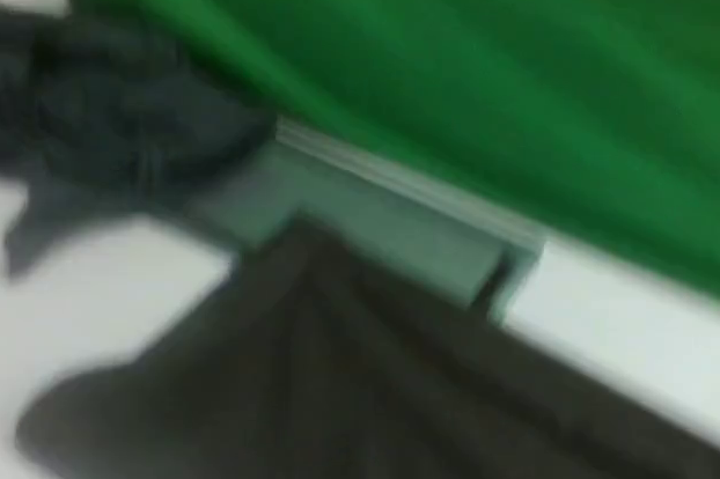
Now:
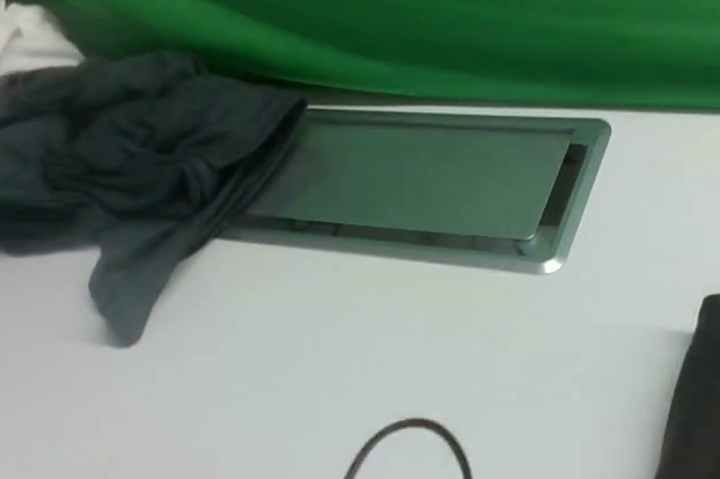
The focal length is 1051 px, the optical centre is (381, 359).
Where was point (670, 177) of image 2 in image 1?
[580, 318]
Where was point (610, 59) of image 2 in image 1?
[563, 191]
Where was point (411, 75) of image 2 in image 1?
[379, 133]
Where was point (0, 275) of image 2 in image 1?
out of view
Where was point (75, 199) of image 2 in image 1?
[18, 138]
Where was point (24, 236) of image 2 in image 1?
out of view
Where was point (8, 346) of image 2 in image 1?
out of view
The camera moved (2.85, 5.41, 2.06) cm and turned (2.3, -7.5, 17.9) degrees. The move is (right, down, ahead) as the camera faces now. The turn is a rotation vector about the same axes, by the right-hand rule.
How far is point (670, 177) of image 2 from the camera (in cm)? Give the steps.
In image 1: (580, 318)
Lens distortion: small
Without the rotation = (580, 318) rotated by (-2.3, 7.5, -17.9) degrees = (708, 276)
Parallax in y = 276 − 177 = 99 px
Pixels from centre = 276 − 359 = -83 px
Depth = (focal length × move down − pixels from centre × move ahead) / parallax = (1051 × 5.41 − (-83) × 2.06) / 99 = (5685.91 − (-170.98)) / 99 = 5856.89 / 99 = 59.2 cm
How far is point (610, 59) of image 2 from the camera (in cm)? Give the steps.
In image 1: (563, 191)
Lens distortion: small
Without the rotation = (563, 191) rotated by (-2.3, 7.5, -17.9) degrees = (649, 159)
Parallax in y = 159 − 59 = 100 px
Pixels from centre = 159 − 359 = -200 px
Depth = (focal length × move down − pixels from centre × move ahead) / parallax = (1051 × 5.41 − (-200) × 2.06) / 100 = (5685.91 − (-412)) / 100 = 6097.91 / 100 = 61.0 cm
